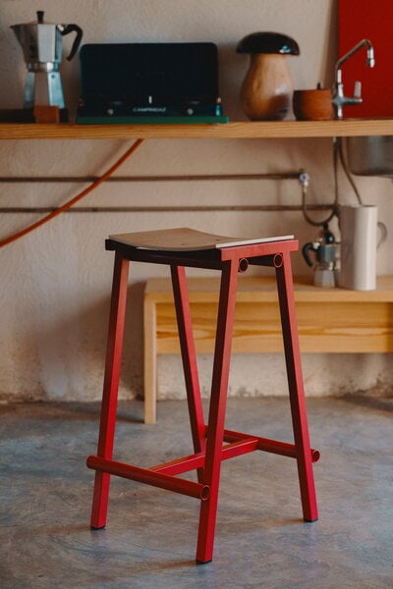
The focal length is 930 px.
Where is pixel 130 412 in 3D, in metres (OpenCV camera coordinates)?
(-0.26, 0.46, 3.61)

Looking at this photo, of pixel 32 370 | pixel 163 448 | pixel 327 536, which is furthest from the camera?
pixel 32 370

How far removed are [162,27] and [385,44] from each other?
84cm

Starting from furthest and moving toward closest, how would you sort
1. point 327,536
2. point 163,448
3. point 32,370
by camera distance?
point 32,370, point 163,448, point 327,536

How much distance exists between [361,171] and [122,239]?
134cm

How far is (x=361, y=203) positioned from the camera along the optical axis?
3.69 metres

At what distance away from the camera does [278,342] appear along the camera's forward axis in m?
3.54

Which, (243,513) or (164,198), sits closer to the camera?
(243,513)

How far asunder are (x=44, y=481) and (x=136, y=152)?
1399 millimetres

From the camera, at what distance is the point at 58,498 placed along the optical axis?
2.72 m

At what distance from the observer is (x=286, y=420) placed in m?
3.47

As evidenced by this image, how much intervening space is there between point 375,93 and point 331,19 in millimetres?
336

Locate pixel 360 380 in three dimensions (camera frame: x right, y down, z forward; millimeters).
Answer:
(668, 351, 3793)

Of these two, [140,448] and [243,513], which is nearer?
[243,513]

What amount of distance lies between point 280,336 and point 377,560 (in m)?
1.36

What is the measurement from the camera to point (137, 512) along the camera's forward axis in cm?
261

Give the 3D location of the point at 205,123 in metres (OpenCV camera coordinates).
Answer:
(0.03, -0.58, 3.15)

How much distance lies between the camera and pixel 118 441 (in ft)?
10.7

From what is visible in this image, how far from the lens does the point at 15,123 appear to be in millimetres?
3271

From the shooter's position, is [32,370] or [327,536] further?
[32,370]

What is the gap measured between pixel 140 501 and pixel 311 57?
1.84 metres

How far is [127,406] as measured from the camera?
3.69 meters

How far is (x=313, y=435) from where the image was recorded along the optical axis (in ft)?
10.8
